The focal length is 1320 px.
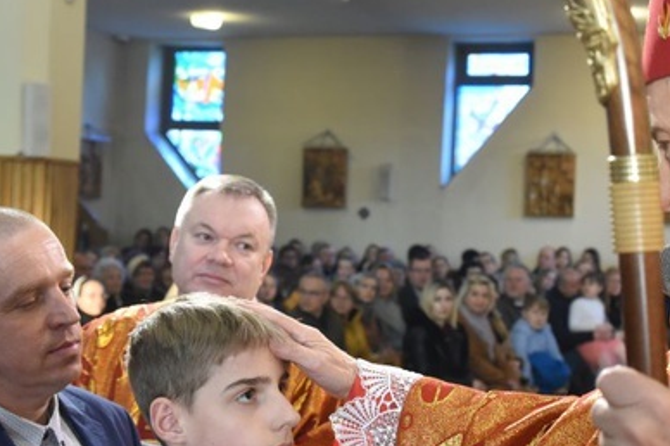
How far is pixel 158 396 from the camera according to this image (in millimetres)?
2203

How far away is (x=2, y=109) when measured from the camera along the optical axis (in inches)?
319

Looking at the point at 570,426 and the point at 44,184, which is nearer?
the point at 570,426

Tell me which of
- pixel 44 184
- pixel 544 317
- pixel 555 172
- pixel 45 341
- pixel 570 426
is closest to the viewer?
pixel 570 426

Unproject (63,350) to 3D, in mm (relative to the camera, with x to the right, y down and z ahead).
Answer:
(-493, 230, 2406)

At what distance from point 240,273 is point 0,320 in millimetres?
1470

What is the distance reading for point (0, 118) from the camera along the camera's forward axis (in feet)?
26.6

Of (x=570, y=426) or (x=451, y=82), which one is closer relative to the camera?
(x=570, y=426)

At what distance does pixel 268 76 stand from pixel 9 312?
15886 mm

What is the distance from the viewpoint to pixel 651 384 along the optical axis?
1.40m

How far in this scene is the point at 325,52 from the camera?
17753mm

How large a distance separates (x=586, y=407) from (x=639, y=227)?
0.61 m

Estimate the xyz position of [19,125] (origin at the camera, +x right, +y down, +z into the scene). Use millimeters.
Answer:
(-1919, -594, 8084)

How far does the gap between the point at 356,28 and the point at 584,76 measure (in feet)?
9.66

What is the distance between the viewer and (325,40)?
58.3ft

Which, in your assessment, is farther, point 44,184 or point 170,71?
point 170,71

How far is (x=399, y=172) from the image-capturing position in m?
17.4

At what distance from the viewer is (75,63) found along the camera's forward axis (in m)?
8.57

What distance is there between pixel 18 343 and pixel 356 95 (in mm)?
15401

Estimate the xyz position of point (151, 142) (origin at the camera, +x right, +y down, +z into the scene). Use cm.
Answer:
(-262, -114, 1886)

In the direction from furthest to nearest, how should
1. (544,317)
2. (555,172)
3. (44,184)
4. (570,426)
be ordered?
(555,172)
(544,317)
(44,184)
(570,426)

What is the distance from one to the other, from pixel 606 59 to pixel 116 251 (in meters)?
12.9

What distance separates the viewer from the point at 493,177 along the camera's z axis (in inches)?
673
